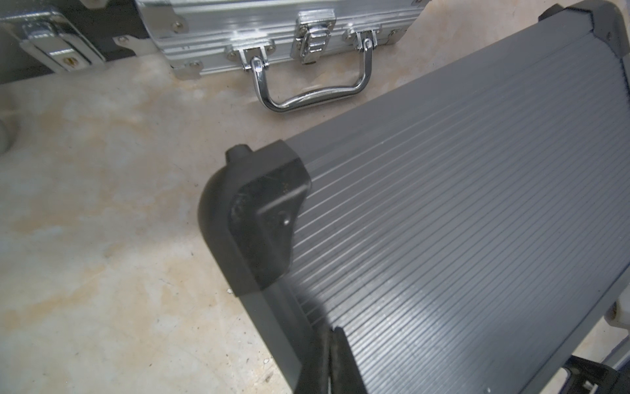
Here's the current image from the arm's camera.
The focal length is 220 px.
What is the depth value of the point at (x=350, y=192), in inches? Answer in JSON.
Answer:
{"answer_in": 4.0}
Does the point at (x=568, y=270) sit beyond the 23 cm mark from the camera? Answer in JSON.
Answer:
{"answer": false}
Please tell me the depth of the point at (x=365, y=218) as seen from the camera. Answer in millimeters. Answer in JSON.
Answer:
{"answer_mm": 103}
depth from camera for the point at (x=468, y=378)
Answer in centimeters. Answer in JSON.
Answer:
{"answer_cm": 11.4}
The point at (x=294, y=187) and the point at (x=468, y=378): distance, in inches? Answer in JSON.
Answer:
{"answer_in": 5.1}
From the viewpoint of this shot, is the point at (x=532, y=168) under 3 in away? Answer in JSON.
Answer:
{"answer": false}
